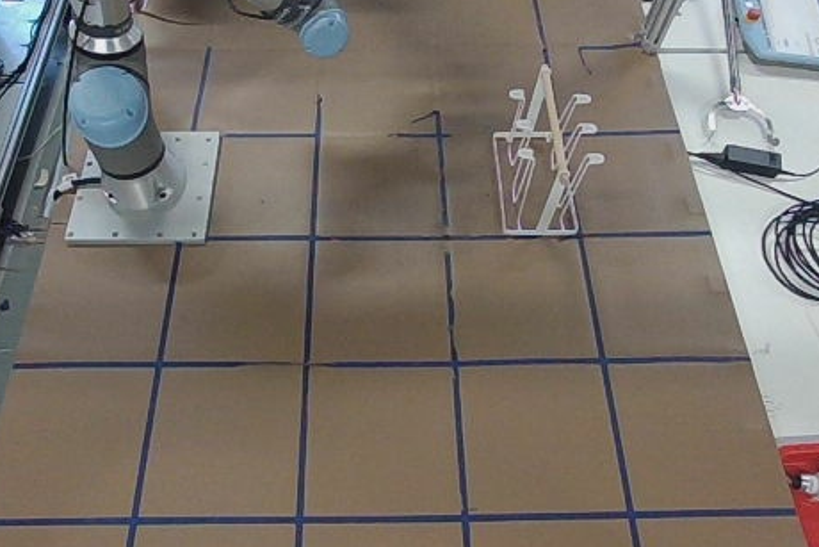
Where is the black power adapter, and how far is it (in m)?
(745, 159), 1.332 m
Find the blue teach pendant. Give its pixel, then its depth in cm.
(780, 22), 151.5 cm
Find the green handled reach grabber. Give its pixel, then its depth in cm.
(736, 100), 141.2 cm
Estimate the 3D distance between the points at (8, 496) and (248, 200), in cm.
61.0
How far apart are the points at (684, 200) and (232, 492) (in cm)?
93.7
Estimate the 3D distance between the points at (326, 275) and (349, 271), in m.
0.04
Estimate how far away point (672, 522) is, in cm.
93.5
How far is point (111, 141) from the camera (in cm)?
104.3
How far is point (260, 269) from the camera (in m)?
1.15
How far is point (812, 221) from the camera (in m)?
1.25
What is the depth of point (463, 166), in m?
1.26
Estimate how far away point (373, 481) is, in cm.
97.1
